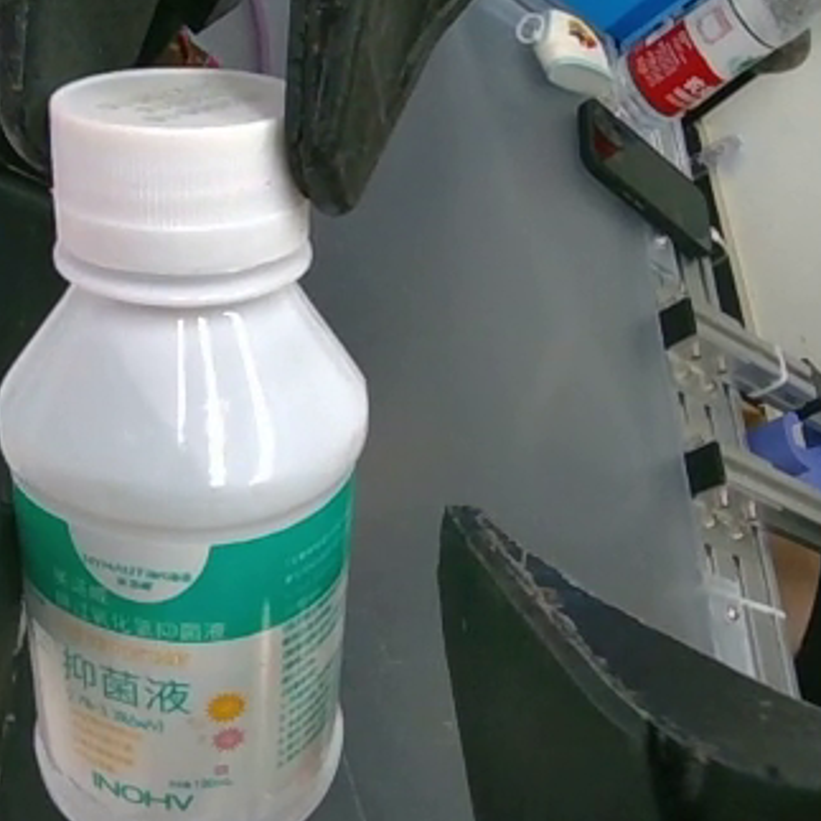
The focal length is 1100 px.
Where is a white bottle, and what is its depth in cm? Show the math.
Location: (184, 433)
Opposite edges: (8, 467), (354, 467)
Apparent size = 354 - 8 = 346 px
True size: about 3.8 cm
Depth = focal length * true size / apparent size = 1100 * 3.8 / 346 = 12.1 cm
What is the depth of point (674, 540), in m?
0.699
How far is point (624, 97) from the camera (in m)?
0.885
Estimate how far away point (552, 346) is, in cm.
70.7
